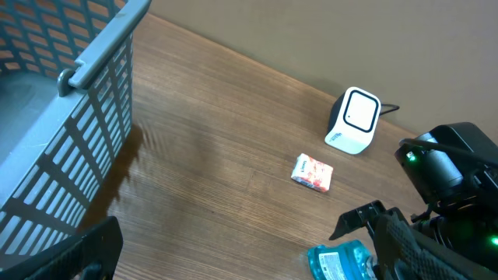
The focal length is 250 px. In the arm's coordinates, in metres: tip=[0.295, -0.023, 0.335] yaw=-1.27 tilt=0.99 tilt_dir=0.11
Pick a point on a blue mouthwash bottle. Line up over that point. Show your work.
Blue mouthwash bottle: pixel (341, 263)
Spot straight below the gripper: (187, 266)
Error right in the image ≈ 0.206 m
Error up in the image ≈ 0.004 m
Image right, in the arm's axes = (cos(yaw), sin(yaw)) = (cos(-1.27), sin(-1.27)) = (0.296, -0.955)
Image up, in the arm's axes = (-sin(yaw), cos(yaw)) = (0.955, 0.296)
Move = error right × image right + error up × image up = 0.206 × (0.296, -0.955) + 0.004 × (0.955, 0.296) = (0.065, -0.196) m
Goal = tip + move = (0.295, -0.023) + (0.065, -0.196) = (0.360, -0.219) m
Distance to move = √(0.065² + (-0.196)²) = 0.206 m
Lined up before the move (within 0.02 m)? 0.206 ≥ 0.02, so no
